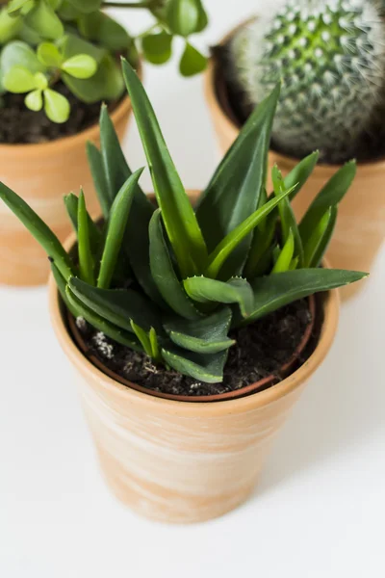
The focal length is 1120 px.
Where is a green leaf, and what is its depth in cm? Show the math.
Position in the image: (166, 183)
Edge pixels: (124, 60), (195, 272)
Size in the image = √((195 − 124)² + (272 − 60)²) = 224 px
Actual size ≈ 8.6 cm
Distance = focal length × actual size ÷ size in the image = 1120 × 8.6 ÷ 224 = 43.0 cm
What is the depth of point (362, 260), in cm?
60.4
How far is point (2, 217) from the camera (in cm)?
55.6
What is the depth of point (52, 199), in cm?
55.4
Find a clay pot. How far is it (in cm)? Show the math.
Position in the image: (182, 433)
Edge pixels: (92, 433), (277, 431)
Size in the image = √((277 − 92)² + (433 − 431)²) = 185 px
Actual size ≈ 7.6 cm
Distance = focal length × actual size ÷ size in the image = 1120 × 7.6 ÷ 185 = 46.0 cm
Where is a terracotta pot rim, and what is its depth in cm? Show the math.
Position in the image: (195, 407)
Edge pixels: (63, 349), (314, 369)
Size in the image = √((314 − 63)² + (369 − 349)²) = 252 px
Actual size ≈ 9.9 cm
Distance = focal length × actual size ÷ size in the image = 1120 × 9.9 ÷ 252 = 44.0 cm
